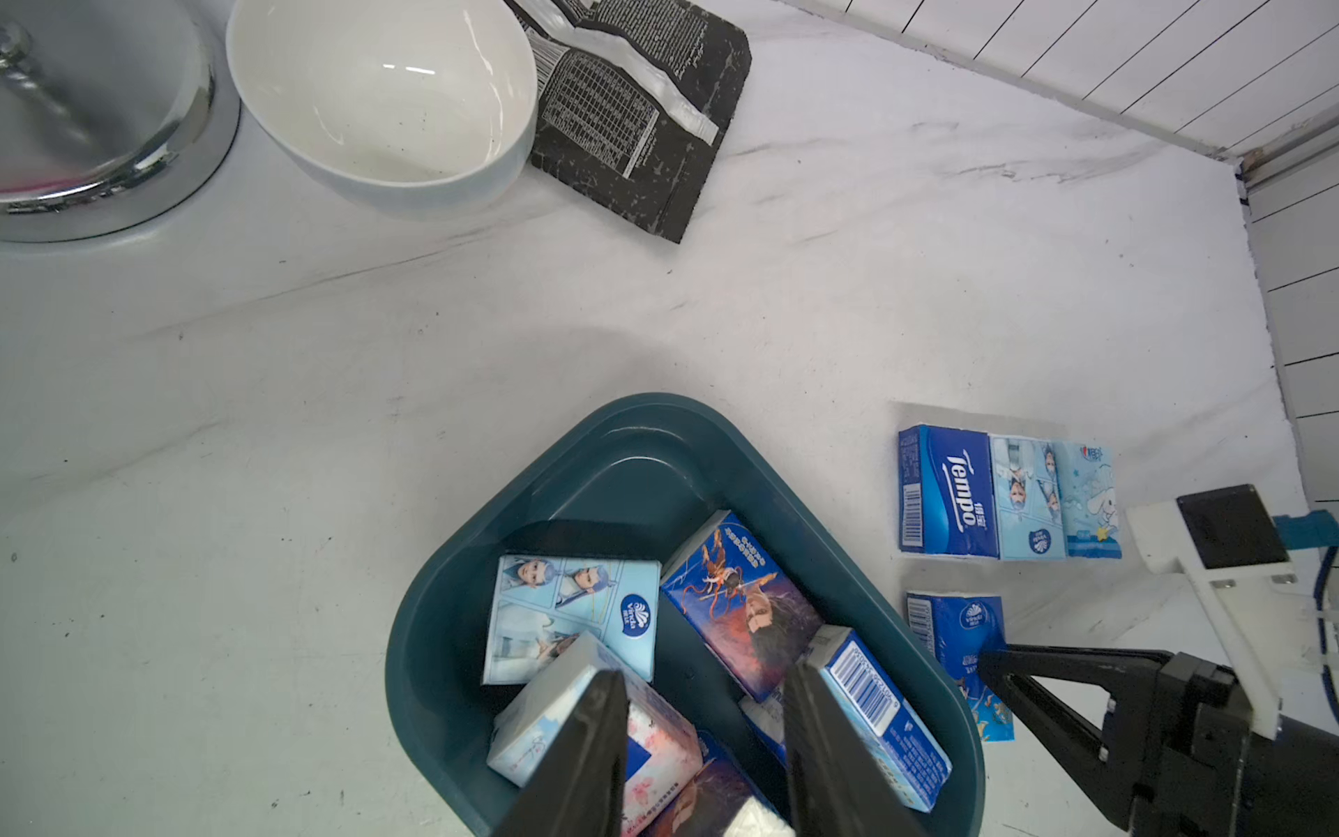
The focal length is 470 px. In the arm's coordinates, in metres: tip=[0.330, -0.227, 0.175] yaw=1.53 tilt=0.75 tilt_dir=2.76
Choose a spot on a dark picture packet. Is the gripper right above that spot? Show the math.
Dark picture packet: pixel (738, 615)
Where the gripper would land: (609, 603)
Gap right in the picture ≈ 0.062 m
Gap up in the picture ≈ -0.007 m
Picture right, in the arm's axes = (cos(yaw), sin(yaw)) = (cos(1.53), sin(1.53)) = (0.041, 0.999)
Picture up, in the arm's axes = (-sin(yaw), cos(yaw)) = (-0.999, 0.041)
Move = gap right × picture right + gap up × picture up = 0.062 × (0.041, 0.999) + (-0.007) × (-0.999, 0.041) = (0.010, 0.062) m
New position = tip + move = (0.330, -0.227) + (0.010, 0.062) = (0.340, -0.165) m
Distance to move = √(0.010² + 0.062²) = 0.063 m
Lined up (within 0.02 m)? 0.063 ≥ 0.02, so no
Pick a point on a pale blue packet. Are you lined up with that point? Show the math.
Pale blue packet: pixel (572, 615)
Where the gripper would land: (609, 603)
Gap right in the picture ≈ -0.016 m
Gap up in the picture ≈ -0.005 m
Picture right, in the arm's axes = (cos(yaw), sin(yaw)) = (cos(1.53), sin(1.53)) = (0.041, 0.999)
Picture up, in the arm's axes = (-sin(yaw), cos(yaw)) = (-0.999, 0.041)
Move = gap right × picture right + gap up × picture up = -0.016 × (0.041, 0.999) + (-0.005) × (-0.999, 0.041) = (0.004, -0.016) m
New position = tip + move = (0.330, -0.227) + (0.004, -0.016) = (0.334, -0.243) m
Distance to move = √(0.004² + (-0.016)²) = 0.016 m
Lined up (within 0.02 m)? 0.016 < 0.02, so yes
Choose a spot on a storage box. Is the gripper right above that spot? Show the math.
Storage box: pixel (637, 464)
Where the gripper would land: (609, 603)
Gap right in the picture ≈ 0.017 m
Gap up in the picture ≈ 0.063 m
Picture right, in the arm's axes = (cos(yaw), sin(yaw)) = (cos(1.53), sin(1.53)) = (0.041, 0.999)
Picture up, in the arm's axes = (-sin(yaw), cos(yaw)) = (-0.999, 0.041)
Move = gap right × picture right + gap up × picture up = 0.017 × (0.041, 0.999) + 0.063 × (-0.999, 0.041) = (-0.062, 0.020) m
New position = tip + move = (0.330, -0.227) + (-0.062, 0.020) = (0.268, -0.207) m
Distance to move = √((-0.062)² + 0.020²) = 0.065 m
Lined up (within 0.02 m)? 0.065 ≥ 0.02, so no
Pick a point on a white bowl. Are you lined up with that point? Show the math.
White bowl: pixel (383, 94)
Where the gripper would land: (609, 603)
Gap right in the picture ≈ -0.124 m
Gap up in the picture ≈ 0.236 m
Picture right, in the arm's axes = (cos(yaw), sin(yaw)) = (cos(1.53), sin(1.53)) = (0.041, 0.999)
Picture up, in the arm's axes = (-sin(yaw), cos(yaw)) = (-0.999, 0.041)
Move = gap right × picture right + gap up × picture up = -0.124 × (0.041, 0.999) + 0.236 × (-0.999, 0.041) = (-0.241, -0.114) m
New position = tip + move = (0.330, -0.227) + (-0.241, -0.114) = (0.089, -0.341) m
Distance to move = √((-0.241)² + (-0.114)²) = 0.267 m
Lined up (within 0.02 m)? 0.267 ≥ 0.02, so no
